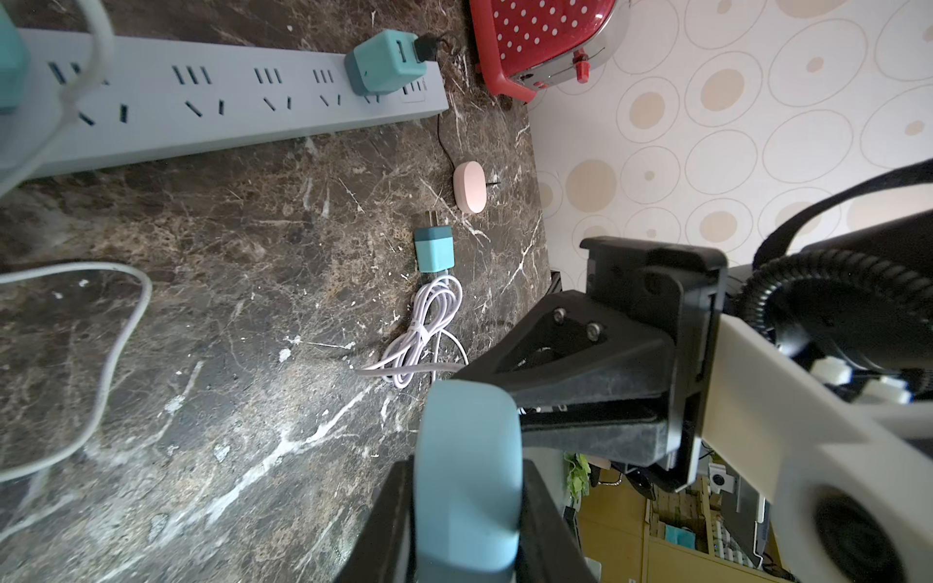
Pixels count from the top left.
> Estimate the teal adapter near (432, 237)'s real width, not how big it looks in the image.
I'd say 4.1 centimetres.
